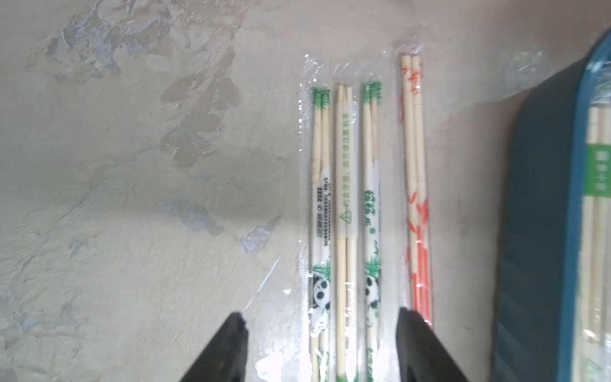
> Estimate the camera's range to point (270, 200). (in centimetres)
I'd estimate 18.5 cm.
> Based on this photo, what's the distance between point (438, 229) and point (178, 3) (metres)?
Around 0.204 m, point to point.
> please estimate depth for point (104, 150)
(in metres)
The depth is 0.193 m.
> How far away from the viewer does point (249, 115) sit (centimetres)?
The camera is 18.3 cm from point (249, 115).
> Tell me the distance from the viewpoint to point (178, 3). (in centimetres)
Estimated at 18.3 cm.
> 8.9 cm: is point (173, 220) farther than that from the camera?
Yes.
